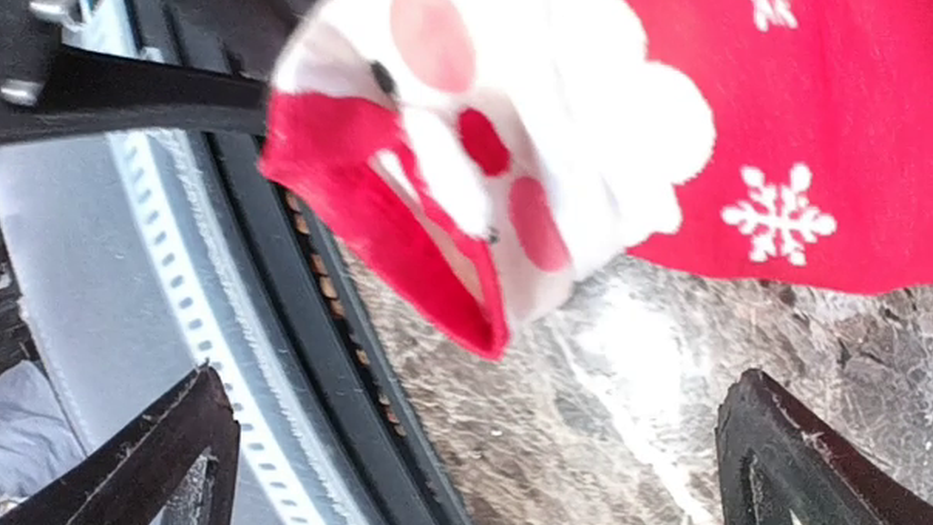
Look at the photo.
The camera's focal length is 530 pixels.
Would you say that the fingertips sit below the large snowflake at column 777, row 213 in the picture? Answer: Yes.
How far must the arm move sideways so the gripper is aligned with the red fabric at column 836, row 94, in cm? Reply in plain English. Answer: The left/right displacement of the red fabric at column 836, row 94 relative to the tool tip is 7.8 cm to the right.
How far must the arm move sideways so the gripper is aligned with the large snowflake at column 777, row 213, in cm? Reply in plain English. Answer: The left/right displacement of the large snowflake at column 777, row 213 relative to the tool tip is 6.7 cm to the right.
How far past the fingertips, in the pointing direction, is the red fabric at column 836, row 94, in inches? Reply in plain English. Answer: Only counting the approach direction, the red fabric at column 836, row 94 is forward of the fingertip plane by 1.3 in.
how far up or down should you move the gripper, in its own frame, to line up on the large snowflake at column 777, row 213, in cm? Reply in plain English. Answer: The gripper's vertical error to the large snowflake at column 777, row 213, expressed in its own frame, is 4.3 cm up.
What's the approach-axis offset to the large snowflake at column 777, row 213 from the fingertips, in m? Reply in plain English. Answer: The remaining forward travel before the fingers are even with the large snowflake at column 777, row 213 is 0.034 m.
